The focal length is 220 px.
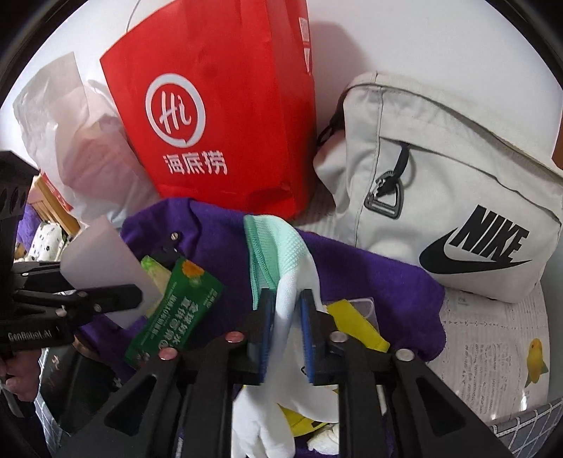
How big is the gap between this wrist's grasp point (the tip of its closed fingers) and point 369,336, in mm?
72

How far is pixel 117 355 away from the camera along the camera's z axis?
0.135 meters

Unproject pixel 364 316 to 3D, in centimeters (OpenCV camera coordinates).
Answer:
(6.7, 6.6, 16.8)

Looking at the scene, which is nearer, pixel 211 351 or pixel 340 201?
pixel 211 351

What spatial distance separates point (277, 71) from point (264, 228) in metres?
0.121

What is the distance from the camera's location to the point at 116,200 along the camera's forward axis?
257 mm

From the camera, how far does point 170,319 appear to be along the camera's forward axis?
16.9 cm

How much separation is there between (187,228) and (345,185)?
0.654ft

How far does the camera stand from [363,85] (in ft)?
0.476

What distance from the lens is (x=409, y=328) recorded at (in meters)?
0.140

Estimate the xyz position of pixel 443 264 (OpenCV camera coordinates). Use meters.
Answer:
(0.142, 0.022, 0.156)

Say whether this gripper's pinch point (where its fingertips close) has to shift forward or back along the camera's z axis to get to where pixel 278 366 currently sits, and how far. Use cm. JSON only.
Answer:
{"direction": "back", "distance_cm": 2.7}

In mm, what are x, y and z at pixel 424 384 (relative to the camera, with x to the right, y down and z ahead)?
(47, 49, 50)

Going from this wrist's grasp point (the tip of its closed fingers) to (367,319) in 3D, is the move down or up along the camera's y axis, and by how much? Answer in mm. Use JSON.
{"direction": "down", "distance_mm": 31}

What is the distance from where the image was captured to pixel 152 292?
0.158 m

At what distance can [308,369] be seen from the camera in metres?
0.069

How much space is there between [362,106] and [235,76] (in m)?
0.110

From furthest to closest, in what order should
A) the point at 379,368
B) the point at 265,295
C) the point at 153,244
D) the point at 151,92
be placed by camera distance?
the point at 153,244 > the point at 151,92 > the point at 265,295 > the point at 379,368

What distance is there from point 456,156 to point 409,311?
13.3 centimetres

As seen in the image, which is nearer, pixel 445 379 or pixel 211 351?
pixel 211 351

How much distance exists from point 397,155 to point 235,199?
175 millimetres

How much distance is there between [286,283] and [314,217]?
0.173 metres

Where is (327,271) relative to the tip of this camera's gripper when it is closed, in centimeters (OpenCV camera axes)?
(3.8, -0.7, 7.3)

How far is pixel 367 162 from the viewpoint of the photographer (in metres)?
0.174

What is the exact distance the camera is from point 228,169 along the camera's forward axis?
0.209 metres

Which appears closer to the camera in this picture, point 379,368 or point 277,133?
point 379,368

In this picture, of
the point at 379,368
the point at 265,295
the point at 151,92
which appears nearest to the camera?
the point at 379,368
